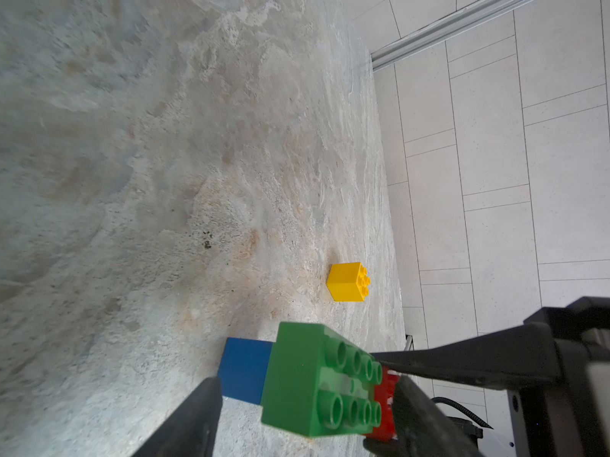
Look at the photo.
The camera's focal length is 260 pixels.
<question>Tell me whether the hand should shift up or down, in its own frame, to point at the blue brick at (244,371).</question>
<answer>Down.</answer>
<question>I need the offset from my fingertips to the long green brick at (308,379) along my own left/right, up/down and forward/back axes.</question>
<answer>Right by 0.0 centimeters, up by 1.6 centimeters and back by 1.0 centimeters.</answer>
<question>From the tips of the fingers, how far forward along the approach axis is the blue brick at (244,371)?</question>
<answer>3.6 centimeters.</answer>
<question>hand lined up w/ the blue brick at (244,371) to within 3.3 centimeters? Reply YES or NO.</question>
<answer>NO.</answer>
